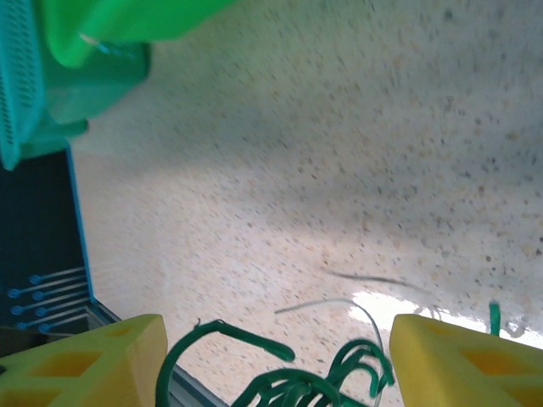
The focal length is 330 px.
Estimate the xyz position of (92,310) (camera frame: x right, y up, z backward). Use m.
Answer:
(-0.400, -0.231, -0.732)

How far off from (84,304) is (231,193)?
0.673m

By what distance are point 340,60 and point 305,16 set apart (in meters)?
0.039

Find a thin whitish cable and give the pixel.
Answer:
[338, 300]

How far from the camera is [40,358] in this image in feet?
0.220

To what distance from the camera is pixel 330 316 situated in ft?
0.699

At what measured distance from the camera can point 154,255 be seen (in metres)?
0.414

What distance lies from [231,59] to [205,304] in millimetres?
229

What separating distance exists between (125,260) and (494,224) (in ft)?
1.592

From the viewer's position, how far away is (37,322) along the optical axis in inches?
27.63

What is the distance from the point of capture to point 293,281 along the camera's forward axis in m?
0.234

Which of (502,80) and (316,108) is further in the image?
(316,108)

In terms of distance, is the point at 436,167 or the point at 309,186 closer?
the point at 436,167

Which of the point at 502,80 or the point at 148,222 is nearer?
the point at 502,80

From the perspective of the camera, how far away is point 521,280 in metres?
0.134

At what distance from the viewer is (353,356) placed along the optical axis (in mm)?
196

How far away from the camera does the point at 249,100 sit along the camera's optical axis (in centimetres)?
24.2

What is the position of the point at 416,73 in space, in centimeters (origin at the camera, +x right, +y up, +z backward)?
(6.7, 6.2, -15.3)
